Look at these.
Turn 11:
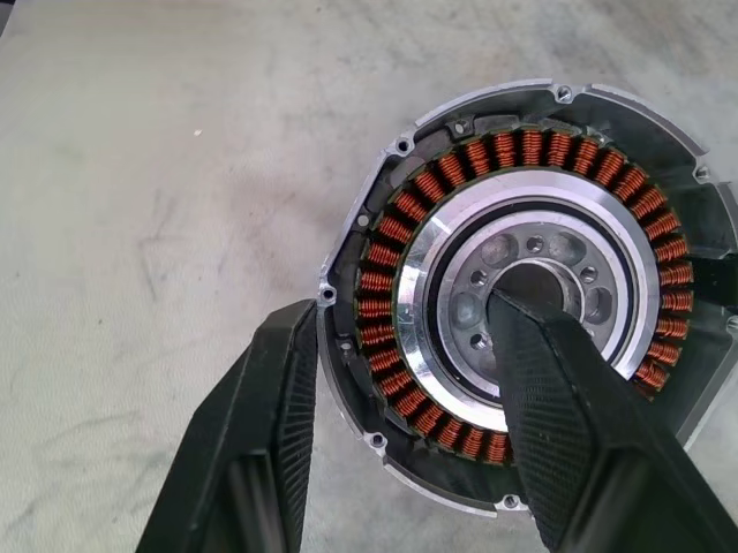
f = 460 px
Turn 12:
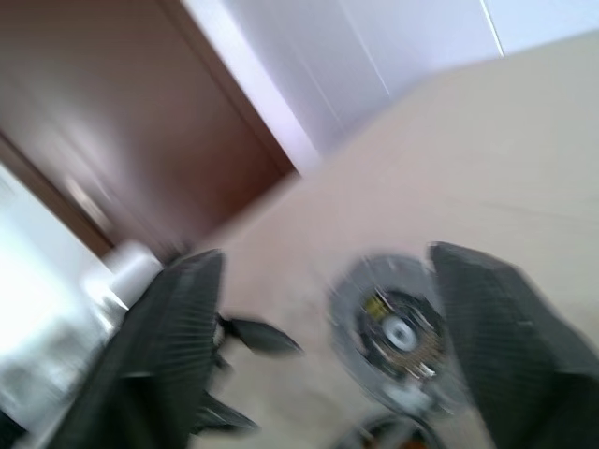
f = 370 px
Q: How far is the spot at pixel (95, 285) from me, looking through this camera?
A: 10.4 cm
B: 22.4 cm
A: B: 22.4 cm
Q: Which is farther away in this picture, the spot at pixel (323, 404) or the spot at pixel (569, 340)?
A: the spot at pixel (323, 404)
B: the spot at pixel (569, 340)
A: A: the spot at pixel (323, 404)
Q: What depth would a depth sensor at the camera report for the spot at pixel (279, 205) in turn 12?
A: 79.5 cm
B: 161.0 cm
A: A: 79.5 cm
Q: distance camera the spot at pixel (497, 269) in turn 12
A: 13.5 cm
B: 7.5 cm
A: B: 7.5 cm
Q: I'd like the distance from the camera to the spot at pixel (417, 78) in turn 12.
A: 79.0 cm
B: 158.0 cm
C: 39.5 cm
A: A: 79.0 cm
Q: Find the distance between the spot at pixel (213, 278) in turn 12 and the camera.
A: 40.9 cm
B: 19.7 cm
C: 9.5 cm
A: C: 9.5 cm
